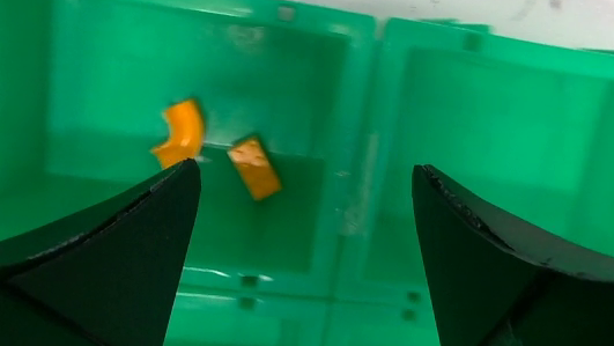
| width of the small orange plate at <248, 155> in scene | 17 millimeters |
| true distance the small orange plate at <248, 155> to the green tray at <553, 132> | 180 millimeters |
